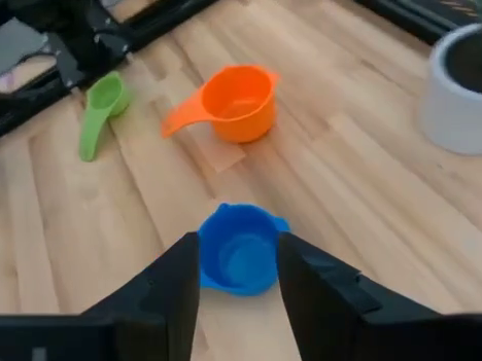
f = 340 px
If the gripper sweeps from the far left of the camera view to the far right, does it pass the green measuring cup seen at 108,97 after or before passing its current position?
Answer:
Before
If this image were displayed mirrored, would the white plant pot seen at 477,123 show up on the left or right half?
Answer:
Left
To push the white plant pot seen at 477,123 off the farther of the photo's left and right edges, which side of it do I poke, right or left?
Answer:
Right
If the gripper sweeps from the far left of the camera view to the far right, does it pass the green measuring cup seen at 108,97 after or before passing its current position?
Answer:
Before
